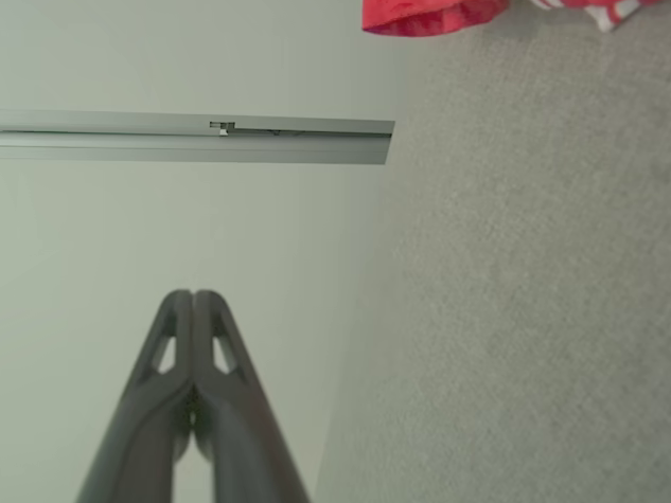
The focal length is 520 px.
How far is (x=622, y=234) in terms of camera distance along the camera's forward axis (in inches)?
7.94

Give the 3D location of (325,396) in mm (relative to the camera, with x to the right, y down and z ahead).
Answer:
(-18, 281, 1024)

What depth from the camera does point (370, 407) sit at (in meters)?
0.448

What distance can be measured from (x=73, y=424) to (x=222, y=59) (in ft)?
2.462

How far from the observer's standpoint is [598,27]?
0.216m

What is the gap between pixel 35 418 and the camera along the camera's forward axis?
91.4 cm

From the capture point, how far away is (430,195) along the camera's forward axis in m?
0.349

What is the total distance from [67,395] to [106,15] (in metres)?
0.682

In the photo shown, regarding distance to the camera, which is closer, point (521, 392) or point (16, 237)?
point (521, 392)

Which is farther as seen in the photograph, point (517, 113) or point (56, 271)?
point (56, 271)

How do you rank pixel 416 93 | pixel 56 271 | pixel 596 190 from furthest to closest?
pixel 56 271 → pixel 416 93 → pixel 596 190

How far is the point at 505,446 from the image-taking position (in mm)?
258

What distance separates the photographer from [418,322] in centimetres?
35.6

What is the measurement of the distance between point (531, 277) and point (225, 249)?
637 mm

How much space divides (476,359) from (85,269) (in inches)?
27.32

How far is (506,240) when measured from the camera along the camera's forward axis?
0.266 meters

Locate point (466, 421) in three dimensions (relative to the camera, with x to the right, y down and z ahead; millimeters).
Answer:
(67, 89, 290)

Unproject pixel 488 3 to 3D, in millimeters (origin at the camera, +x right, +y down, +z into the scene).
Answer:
(60, -100, 235)

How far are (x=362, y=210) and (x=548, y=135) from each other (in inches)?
23.85

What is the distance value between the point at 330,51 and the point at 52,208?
0.462m

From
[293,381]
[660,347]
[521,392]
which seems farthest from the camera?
[293,381]

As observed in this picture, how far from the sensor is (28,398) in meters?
0.888

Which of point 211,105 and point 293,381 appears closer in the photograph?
point 211,105
